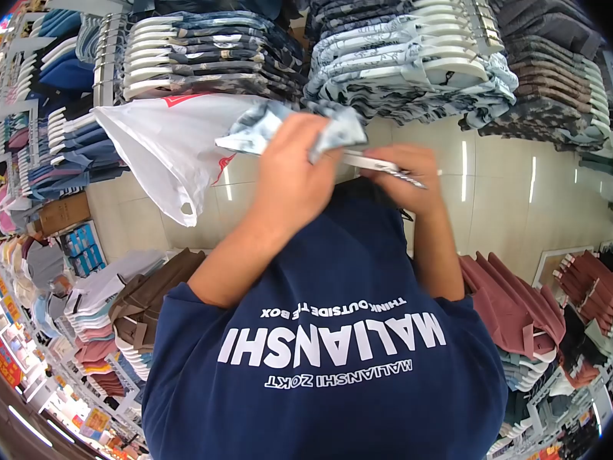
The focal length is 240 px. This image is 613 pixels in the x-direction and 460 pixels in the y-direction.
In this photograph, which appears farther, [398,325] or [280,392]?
[398,325]

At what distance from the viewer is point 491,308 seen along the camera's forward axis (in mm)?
650

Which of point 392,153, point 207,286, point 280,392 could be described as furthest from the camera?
point 207,286

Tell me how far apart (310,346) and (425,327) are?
124 millimetres

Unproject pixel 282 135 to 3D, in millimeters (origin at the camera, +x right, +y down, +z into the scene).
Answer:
(-23, -92, 217)

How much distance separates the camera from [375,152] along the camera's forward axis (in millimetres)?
270

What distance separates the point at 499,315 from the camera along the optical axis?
65.7 centimetres

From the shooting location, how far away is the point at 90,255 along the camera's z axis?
190.7 centimetres

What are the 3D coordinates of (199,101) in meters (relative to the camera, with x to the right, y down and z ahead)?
(-0.204, -0.251, 0.377)

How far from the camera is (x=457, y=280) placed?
337 millimetres

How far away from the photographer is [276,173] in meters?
0.21

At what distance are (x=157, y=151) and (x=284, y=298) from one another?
1.013ft

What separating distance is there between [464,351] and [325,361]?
161mm

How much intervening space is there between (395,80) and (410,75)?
0.04m

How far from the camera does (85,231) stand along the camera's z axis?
1919mm

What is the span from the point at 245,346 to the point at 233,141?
276 millimetres

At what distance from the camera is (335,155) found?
225 mm

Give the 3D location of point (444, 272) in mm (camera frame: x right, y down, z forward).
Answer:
(218, 66, 323)

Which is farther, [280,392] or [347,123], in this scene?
[347,123]

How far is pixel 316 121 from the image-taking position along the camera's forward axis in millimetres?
214

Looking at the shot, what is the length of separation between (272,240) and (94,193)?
2.82 metres

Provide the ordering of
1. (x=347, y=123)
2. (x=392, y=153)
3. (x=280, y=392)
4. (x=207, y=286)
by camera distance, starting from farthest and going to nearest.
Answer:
(x=207, y=286), (x=392, y=153), (x=347, y=123), (x=280, y=392)
